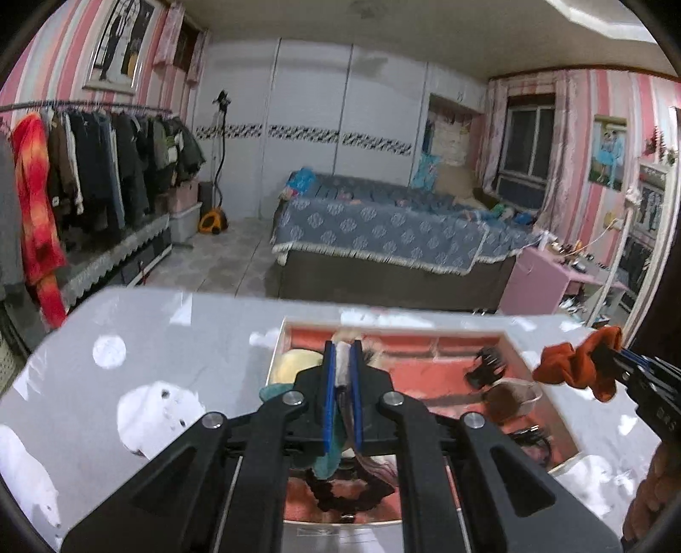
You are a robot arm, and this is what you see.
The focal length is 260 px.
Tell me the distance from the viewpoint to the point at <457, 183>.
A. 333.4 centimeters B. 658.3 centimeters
A. 333.4 centimeters
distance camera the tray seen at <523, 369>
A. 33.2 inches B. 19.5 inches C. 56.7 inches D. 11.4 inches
D. 11.4 inches
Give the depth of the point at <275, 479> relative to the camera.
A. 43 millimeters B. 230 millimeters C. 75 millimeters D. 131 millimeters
A. 43 millimeters
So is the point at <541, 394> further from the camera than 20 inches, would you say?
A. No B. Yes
A. No
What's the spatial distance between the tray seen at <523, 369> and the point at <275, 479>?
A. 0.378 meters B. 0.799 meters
A. 0.378 meters
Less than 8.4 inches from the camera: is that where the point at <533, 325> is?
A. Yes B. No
B. No
